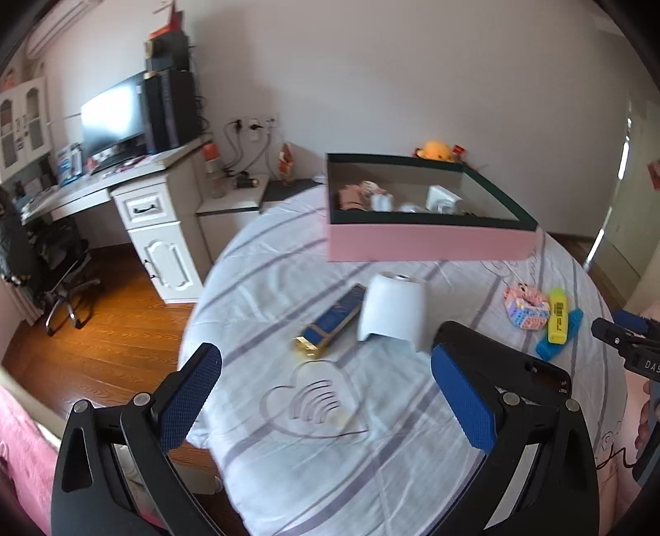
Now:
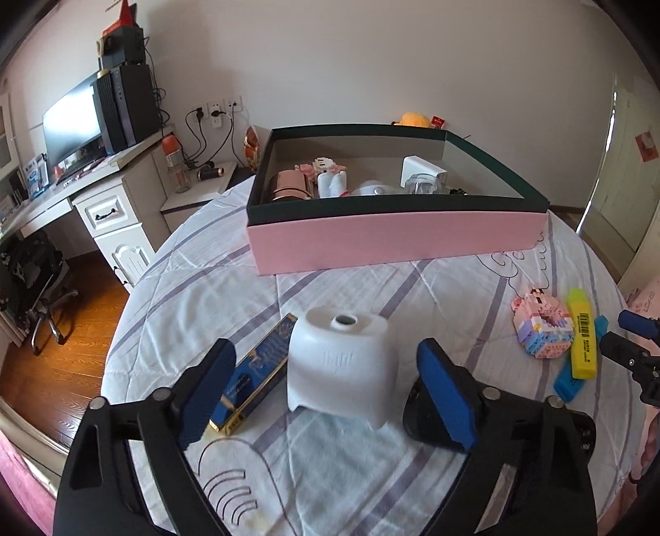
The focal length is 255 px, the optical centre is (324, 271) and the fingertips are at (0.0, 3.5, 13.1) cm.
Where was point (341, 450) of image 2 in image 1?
[394, 366]
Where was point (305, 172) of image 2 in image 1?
[358, 191]
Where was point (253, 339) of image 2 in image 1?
[331, 299]
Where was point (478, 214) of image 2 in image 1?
[485, 230]
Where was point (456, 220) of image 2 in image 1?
[467, 233]
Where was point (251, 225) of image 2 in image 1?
[331, 224]
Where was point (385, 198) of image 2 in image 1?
[420, 215]
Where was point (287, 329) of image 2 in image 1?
[357, 291]
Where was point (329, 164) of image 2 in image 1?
[374, 187]
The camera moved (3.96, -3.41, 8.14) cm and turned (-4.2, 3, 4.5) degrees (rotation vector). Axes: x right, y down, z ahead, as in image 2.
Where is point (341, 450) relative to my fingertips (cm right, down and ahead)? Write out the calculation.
In image 1: (394, 366)
Lens distortion: too large to triangulate
Depth ≈ 10.3 cm
Right of the camera ≈ 0.8 cm
Down from the camera ≈ 8.9 cm
From the fingertips = (right, down, depth) - fingertips = (0.8, 8.9, 10.3) - (0.0, 3.5, 13.1) = (0.8, 5.4, -2.8) cm
Is that point where the fingertips would close? no
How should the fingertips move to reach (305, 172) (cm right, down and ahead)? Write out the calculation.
In image 1: (358, 191)
Lens distortion: small
Corrected for the turn = (358, 191) rotated by (4.2, -3, -4.5) degrees = (338, 168)
Shift in x = 338 - 305 = 33 px
Pixels from centre = 338 - 324 = 14 px
Depth = (focal length · move right - pixels from centre · move ahead) / shift = (255 · 3.96 - 14 · 8.14) / 33 = (1009.8 - 113.96) / 33 = 895.84 / 33 = 27.1 cm
Right of the camera ≈ -2.1 cm
Down from the camera ≈ -11.2 cm
From the fingertips = (right, down, depth) - fingertips = (-2.1, -11.2, 27.1) - (0.0, 3.5, 13.1) = (-2.1, -14.7, 14.0) cm
Is that point where the fingertips would close? no
